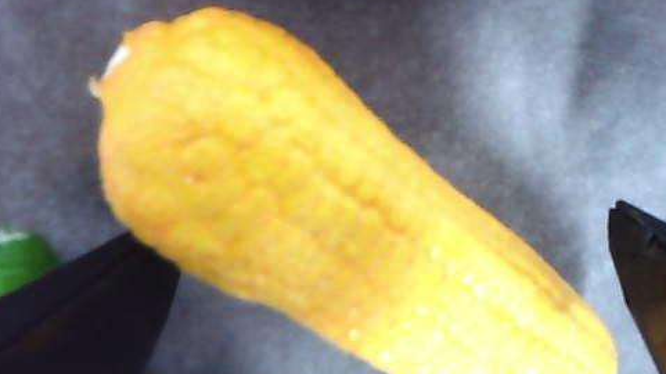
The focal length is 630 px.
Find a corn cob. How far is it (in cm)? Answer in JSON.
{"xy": [335, 223], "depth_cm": 11.1}
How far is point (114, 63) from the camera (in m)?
0.109
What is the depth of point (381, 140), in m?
0.119
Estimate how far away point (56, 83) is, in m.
0.129
